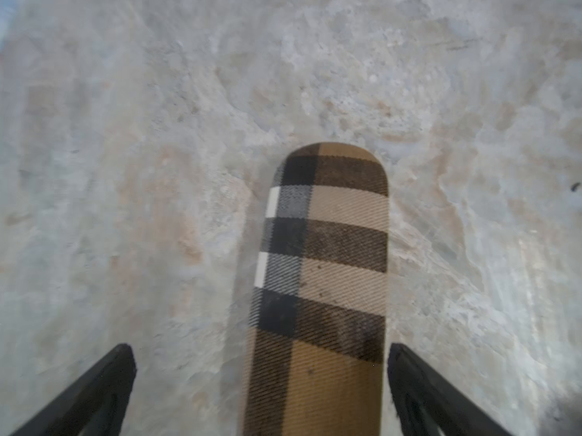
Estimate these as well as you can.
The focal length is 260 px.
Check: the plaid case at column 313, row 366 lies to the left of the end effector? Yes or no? no
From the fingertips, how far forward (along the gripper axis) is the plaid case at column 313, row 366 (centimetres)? 0.6 centimetres ahead.
